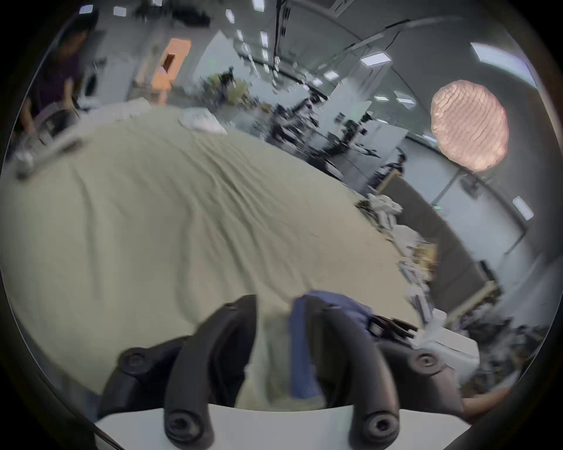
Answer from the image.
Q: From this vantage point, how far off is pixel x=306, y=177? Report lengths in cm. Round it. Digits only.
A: 79
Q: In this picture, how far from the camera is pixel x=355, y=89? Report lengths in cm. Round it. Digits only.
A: 412
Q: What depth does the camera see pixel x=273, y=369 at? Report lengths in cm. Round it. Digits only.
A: 16
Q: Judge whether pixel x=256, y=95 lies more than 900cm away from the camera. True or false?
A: false
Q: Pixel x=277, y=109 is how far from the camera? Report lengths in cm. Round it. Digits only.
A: 554
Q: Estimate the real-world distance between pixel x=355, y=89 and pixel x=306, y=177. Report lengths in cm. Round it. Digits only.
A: 613
